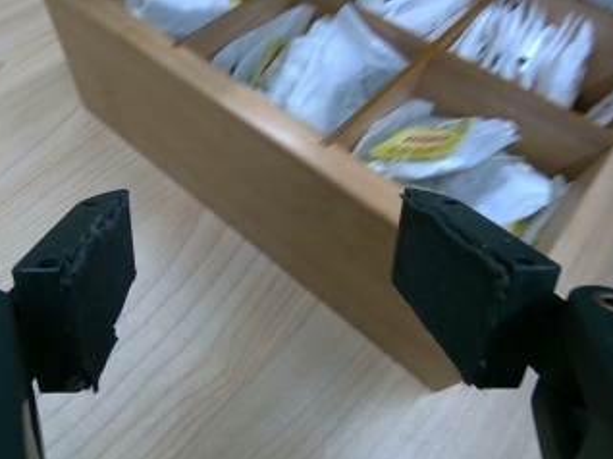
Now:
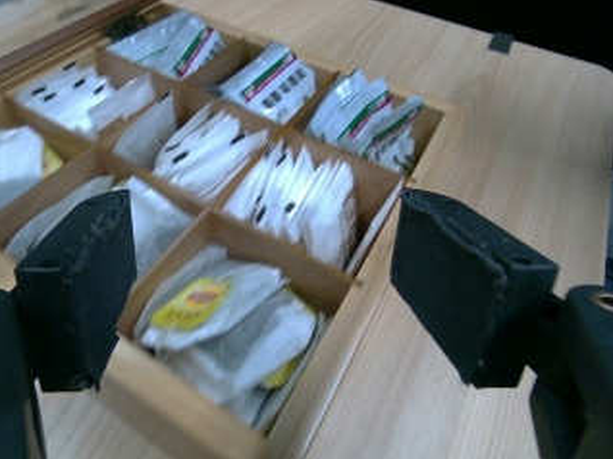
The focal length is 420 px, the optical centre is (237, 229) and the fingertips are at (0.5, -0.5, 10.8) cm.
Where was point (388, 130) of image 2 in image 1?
out of view
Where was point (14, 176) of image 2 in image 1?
[199, 6]
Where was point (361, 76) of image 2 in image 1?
out of view
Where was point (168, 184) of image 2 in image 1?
[382, 20]
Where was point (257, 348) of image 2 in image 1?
[486, 199]
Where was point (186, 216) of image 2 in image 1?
[400, 58]
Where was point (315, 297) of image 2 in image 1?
[549, 160]
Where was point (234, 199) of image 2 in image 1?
[461, 42]
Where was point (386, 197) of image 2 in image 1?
out of view
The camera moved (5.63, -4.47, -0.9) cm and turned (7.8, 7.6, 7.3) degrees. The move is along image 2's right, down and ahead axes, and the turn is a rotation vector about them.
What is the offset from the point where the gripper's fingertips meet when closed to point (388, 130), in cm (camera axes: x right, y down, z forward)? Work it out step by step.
Same point in image 1: out of view, so can't triangulate
Depth by eye ≈ 22.3 cm
Right of the camera = (x - centre x) * depth / focal length = (388 - 237) * 22.3 / 420 = 8.0 cm
Down from the camera = (y - centre y) * depth / focal length = (130 - 229) * 22.3 / 420 = -5.3 cm
From the fingertips = (right, down, depth) - fingertips = (8.0, -5.3, 22.3) - (0.5, -0.5, 10.8) = (7.5, -4.8, 11.5) cm
Would closing now pinch that exact spot? no
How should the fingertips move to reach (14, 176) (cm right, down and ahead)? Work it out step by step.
Same point in image 1: (199, 6)
Lens distortion: small
With the camera's turn undone = (199, 6) rotated by (-7.8, -7.6, -7.3) degrees = (122, 80)
Disparity in x = 122 - 14 = 108 px
Pixels from centre = 122 - 237 = -115 px
Depth = (focal length * move right - pixels from centre * move ahead) / disparity = (420 * 5.63 - (-115) * (-0.9)) / 108 = (2364.6 - 103.5) / 108 = 2261.1 / 108 = 20.9 cm
Right of the camera = (x - centre x) * depth / focal length = (14 - 237) * 20.9 / 420 = -11.1 cm
Down from the camera = (y - centre y) * depth / focal length = (176 - 229) * 20.9 / 420 = -2.6 cm
From the fingertips = (right, down, depth) - fingertips = (-11.1, -2.6, 20.9) - (0.5, -0.5, 10.8) = (-11.6, -2.1, 10.1) cm
Would closing now pinch that exact spot? no
